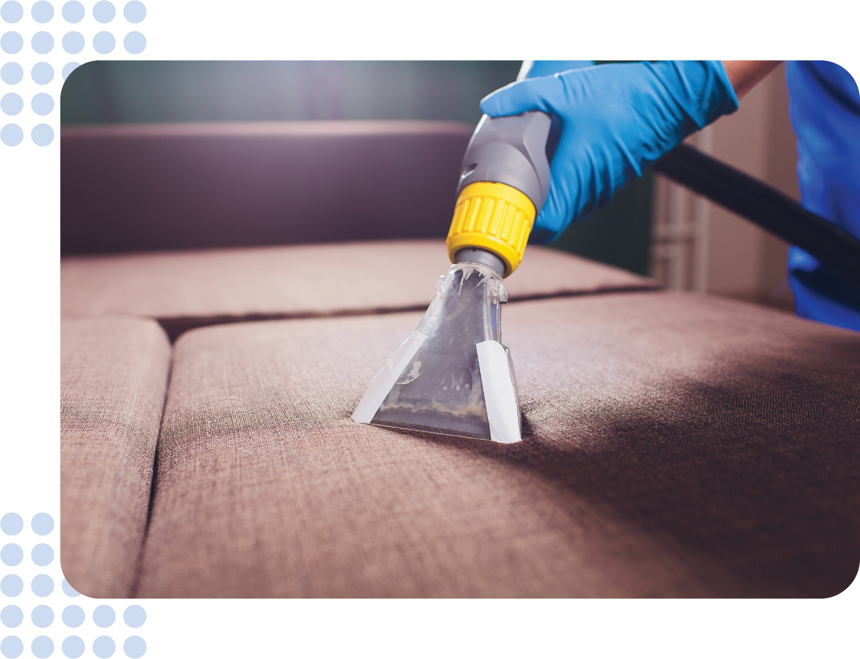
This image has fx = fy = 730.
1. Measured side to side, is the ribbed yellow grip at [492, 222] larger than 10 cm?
no
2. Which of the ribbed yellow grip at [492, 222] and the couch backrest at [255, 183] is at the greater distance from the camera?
couch backrest
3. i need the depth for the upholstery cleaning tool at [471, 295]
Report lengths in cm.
47.3
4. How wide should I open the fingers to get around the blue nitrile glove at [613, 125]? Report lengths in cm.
9.4
